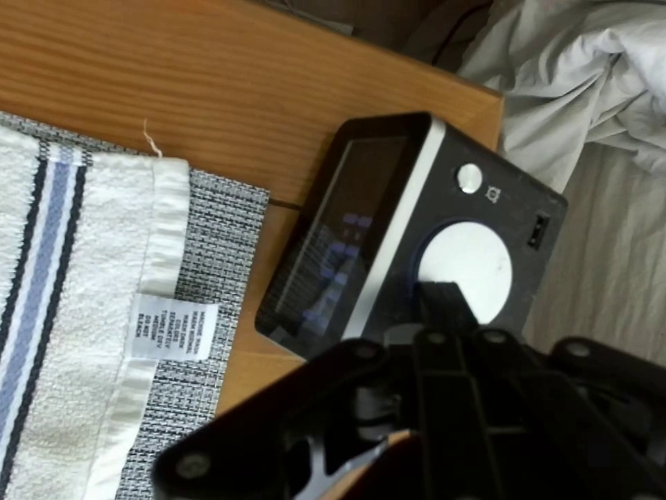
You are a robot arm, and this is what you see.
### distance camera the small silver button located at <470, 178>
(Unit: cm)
Approximately 17.3 cm.

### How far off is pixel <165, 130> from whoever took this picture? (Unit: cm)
Approximately 20.3 cm.

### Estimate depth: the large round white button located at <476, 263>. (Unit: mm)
Approximately 174 mm.

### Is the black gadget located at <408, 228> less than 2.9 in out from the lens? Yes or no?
No.

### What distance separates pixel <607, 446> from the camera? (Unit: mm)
Approximately 80 mm.

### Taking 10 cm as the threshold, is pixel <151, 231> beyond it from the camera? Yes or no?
Yes.

